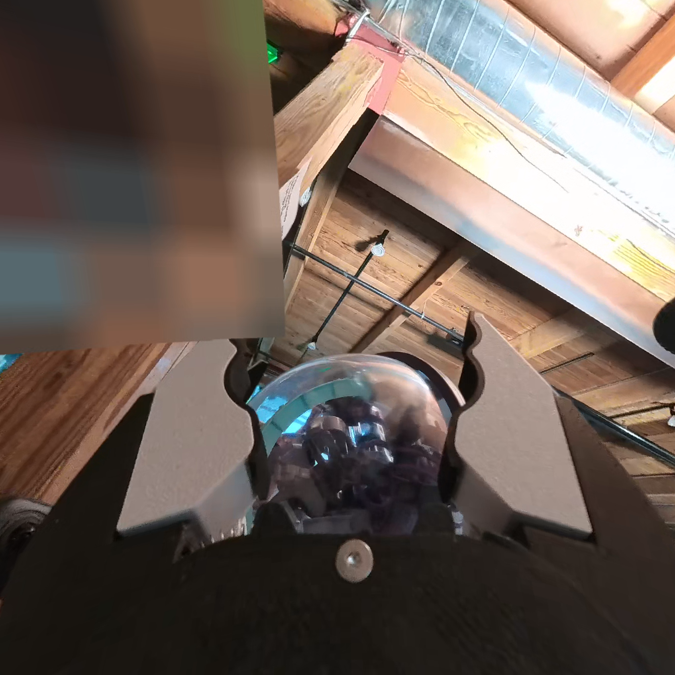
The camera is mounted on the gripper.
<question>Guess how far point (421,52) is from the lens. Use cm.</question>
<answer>Roughly 129.5 centimeters.</answer>
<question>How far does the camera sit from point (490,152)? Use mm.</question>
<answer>Roughly 1640 millimeters.</answer>
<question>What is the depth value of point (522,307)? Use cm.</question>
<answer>Roughly 306.1 centimeters.</answer>
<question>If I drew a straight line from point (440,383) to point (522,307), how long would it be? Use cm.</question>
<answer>Roughly 342.3 centimeters.</answer>
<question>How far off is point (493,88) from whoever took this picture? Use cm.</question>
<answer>Roughly 126.4 centimeters.</answer>
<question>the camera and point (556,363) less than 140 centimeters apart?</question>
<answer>No.</answer>
